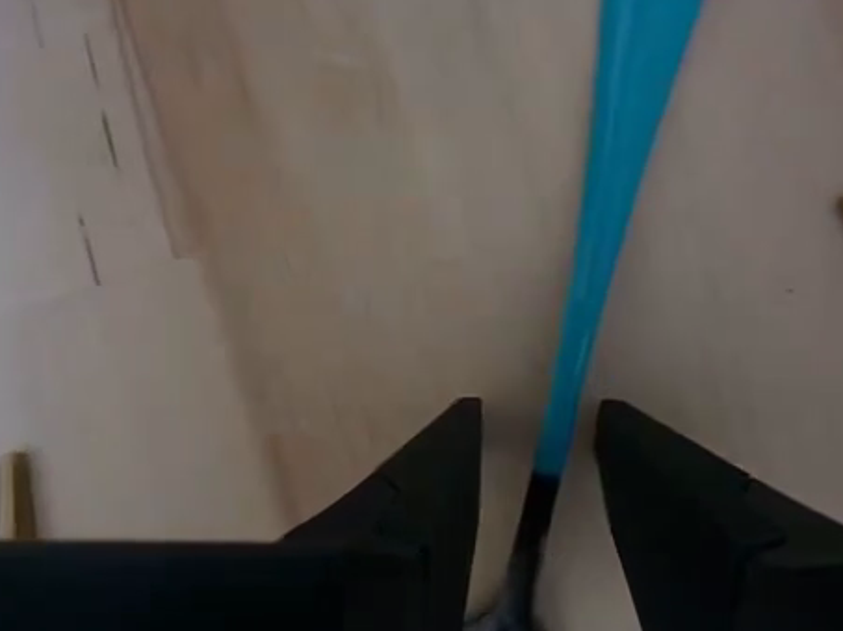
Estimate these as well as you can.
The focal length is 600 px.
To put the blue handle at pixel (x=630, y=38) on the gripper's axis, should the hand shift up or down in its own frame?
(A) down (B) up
(B) up
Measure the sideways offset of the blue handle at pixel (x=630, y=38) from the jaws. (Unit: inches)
0.5 in right
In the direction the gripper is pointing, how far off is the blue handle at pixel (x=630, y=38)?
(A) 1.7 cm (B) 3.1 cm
(A) 1.7 cm
